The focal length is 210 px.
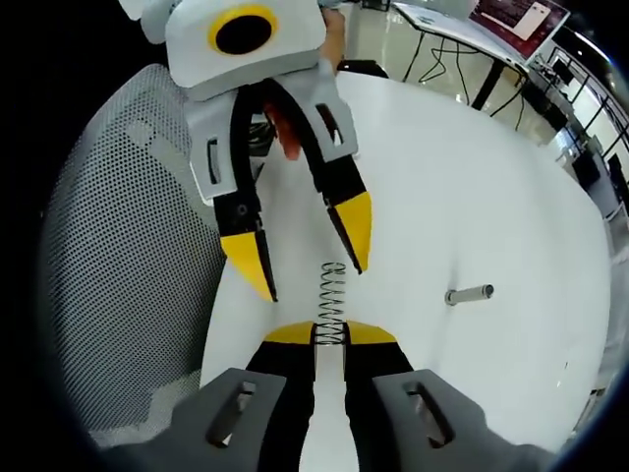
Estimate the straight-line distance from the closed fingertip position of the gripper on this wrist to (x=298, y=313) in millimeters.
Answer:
49

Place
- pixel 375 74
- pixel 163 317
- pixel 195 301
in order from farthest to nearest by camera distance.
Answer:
pixel 375 74 → pixel 195 301 → pixel 163 317

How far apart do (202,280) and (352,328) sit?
16.7 cm

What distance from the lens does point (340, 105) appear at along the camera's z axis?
0.312ft

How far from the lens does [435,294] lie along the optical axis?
0.556 feet

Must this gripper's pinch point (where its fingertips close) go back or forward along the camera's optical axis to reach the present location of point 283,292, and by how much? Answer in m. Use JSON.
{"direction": "forward", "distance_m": 0.048}

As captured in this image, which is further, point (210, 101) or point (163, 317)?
point (163, 317)

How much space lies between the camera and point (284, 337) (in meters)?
0.09

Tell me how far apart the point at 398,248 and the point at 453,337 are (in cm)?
10.8

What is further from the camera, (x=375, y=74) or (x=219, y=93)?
(x=375, y=74)

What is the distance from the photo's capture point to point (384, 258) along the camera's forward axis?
0.602ft

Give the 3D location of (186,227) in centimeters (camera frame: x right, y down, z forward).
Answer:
(-12.8, -0.5, 16.5)

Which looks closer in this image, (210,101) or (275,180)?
(210,101)

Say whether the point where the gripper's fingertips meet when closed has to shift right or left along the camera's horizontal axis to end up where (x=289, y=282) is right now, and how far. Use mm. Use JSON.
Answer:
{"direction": "left", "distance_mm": 33}

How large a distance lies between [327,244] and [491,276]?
189 millimetres

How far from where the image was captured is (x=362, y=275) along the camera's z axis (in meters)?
0.18

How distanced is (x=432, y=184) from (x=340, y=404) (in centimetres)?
24.7

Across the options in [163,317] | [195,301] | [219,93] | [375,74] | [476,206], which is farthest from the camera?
[375,74]

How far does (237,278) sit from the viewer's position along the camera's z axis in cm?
17.8

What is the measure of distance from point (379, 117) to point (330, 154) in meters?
0.21

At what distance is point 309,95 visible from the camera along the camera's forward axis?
0.09m

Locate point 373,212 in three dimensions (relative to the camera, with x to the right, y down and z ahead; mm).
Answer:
(50, -20, 200)

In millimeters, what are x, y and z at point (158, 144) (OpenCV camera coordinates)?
(-136, -74, 121)

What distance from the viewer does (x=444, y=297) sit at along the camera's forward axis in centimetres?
16.8

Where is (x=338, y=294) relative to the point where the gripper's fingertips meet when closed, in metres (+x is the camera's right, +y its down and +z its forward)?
(0.009, -0.009, 0.047)

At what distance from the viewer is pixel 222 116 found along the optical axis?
0.08 meters

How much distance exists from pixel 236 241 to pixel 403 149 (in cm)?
22.2
